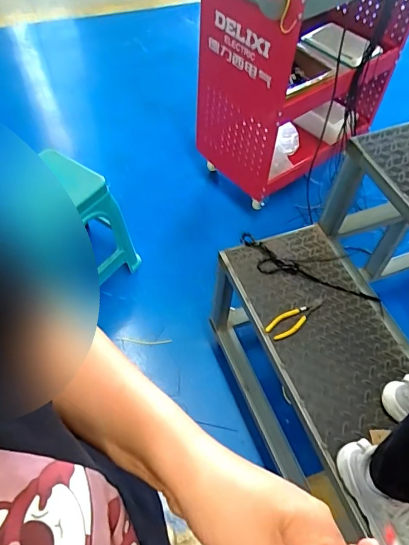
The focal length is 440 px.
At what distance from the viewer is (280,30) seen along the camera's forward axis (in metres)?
1.240

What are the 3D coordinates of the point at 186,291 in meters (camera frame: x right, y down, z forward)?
(-0.068, 0.072, 1.636)

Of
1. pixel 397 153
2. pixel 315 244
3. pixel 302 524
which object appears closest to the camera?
pixel 302 524

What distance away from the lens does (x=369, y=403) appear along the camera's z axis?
3.041ft

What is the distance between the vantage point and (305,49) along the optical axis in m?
1.637

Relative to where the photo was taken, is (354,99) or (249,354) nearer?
(249,354)

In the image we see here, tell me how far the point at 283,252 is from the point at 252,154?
0.556 metres

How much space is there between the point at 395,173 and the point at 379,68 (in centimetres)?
101.7

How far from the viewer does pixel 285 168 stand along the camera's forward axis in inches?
69.07

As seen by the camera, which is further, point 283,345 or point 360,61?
point 360,61

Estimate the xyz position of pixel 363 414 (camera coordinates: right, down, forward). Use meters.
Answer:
(0.332, 0.296, 0.910)

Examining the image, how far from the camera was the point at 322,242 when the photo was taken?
45.35 inches

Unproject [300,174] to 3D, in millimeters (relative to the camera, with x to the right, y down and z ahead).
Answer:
(390, -399, 1780)

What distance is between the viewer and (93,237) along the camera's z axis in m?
1.507

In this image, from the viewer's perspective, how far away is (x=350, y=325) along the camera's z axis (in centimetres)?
102.5

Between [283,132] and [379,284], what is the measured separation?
2.288 feet

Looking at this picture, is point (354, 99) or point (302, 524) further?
point (354, 99)

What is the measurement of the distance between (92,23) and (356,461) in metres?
2.419

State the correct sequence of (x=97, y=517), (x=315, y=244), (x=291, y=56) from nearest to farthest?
(x=97, y=517) < (x=315, y=244) < (x=291, y=56)

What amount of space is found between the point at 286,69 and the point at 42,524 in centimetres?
139.2

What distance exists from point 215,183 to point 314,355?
1077 mm

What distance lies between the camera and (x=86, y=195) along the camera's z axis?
1.382m

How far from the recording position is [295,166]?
5.732 ft
